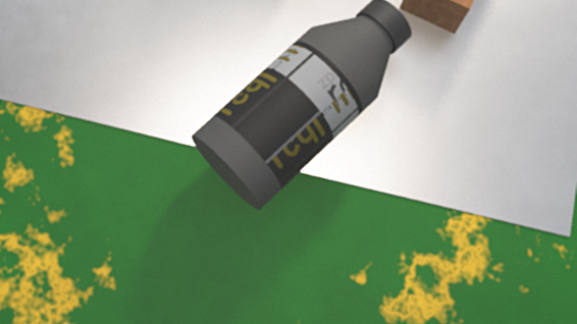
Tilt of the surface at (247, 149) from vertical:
82°
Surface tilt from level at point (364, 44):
30°
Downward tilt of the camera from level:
76°
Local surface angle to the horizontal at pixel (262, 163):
31°
